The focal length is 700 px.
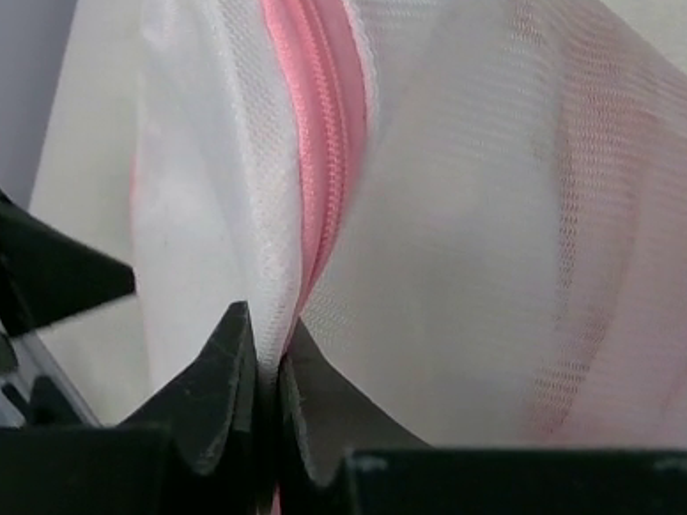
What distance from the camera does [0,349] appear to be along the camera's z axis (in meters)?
0.209

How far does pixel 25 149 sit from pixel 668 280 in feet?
2.171

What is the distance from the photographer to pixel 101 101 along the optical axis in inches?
22.47

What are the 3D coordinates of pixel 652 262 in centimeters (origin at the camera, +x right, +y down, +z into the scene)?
(7.3, 0.1, 17.4)

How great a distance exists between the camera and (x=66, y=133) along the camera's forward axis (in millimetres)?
625

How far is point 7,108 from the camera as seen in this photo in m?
0.663

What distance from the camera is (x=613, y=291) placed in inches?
6.64

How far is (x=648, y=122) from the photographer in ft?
0.550

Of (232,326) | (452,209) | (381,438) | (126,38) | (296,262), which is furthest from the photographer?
(126,38)

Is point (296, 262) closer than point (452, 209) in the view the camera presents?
Yes

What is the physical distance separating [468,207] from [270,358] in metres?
0.062

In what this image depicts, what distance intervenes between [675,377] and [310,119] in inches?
5.24

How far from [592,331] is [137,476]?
0.487 feet

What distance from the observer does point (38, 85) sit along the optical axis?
67.2 cm

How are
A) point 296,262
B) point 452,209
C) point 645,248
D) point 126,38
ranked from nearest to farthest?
point 296,262 < point 452,209 < point 645,248 < point 126,38

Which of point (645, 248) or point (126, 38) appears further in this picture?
point (126, 38)

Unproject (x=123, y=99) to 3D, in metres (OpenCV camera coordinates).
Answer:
(-0.177, -0.127, 0.540)

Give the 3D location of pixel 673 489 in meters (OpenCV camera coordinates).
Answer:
(0.015, 0.011, 0.035)

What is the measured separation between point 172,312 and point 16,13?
22.79 inches

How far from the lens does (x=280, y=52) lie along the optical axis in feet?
0.362

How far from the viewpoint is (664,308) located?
180 millimetres

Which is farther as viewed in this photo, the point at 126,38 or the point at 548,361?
the point at 126,38

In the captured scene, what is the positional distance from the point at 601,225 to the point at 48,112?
65.5 centimetres
